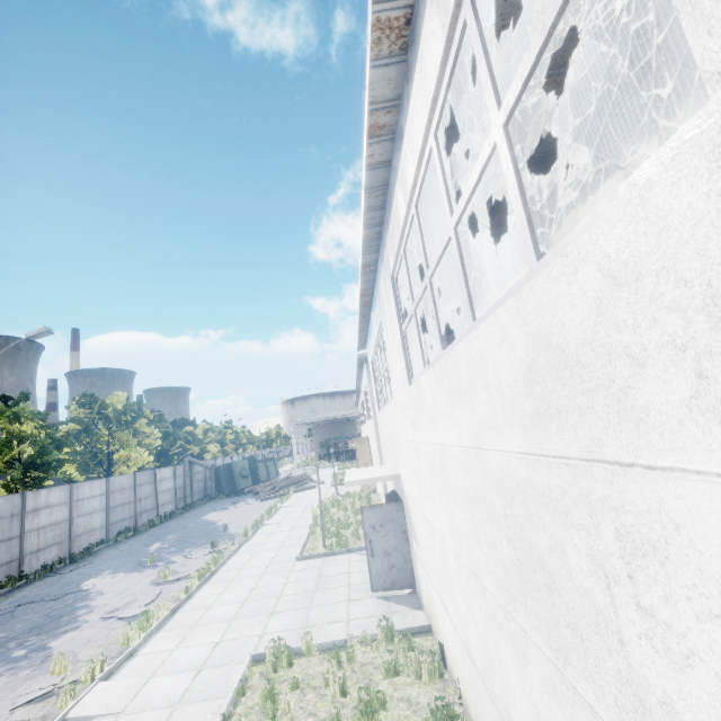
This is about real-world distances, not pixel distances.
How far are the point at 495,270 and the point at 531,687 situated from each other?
31.0 feet

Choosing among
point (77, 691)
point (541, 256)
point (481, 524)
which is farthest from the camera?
point (77, 691)

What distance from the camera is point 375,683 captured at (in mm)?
6227

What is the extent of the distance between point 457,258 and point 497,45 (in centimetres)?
265

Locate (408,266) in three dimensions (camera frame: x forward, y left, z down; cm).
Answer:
(556, -74, -145)

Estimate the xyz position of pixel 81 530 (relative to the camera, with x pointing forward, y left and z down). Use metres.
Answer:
(19.92, 15.41, 9.37)

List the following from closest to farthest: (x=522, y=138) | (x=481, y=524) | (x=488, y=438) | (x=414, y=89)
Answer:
(x=488, y=438) → (x=481, y=524) → (x=414, y=89) → (x=522, y=138)

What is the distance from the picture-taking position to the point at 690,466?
3.88 feet

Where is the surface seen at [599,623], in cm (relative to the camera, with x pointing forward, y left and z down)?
(178, -118, 130)

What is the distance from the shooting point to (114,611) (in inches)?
431

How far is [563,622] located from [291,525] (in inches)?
744

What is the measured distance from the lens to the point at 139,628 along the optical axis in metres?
9.16

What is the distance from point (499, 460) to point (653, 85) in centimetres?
597

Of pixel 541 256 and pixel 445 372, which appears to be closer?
pixel 541 256

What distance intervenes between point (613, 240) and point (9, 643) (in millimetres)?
15740

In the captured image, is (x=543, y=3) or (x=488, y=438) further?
(x=543, y=3)

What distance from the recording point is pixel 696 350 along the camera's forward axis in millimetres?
1107

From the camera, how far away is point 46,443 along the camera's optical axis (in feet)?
65.3

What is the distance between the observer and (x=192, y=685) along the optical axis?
6.88 metres

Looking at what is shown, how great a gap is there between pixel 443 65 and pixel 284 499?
97.2 ft

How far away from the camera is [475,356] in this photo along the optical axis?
296 centimetres

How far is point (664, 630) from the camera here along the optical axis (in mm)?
1380

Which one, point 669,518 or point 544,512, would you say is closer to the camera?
point 669,518
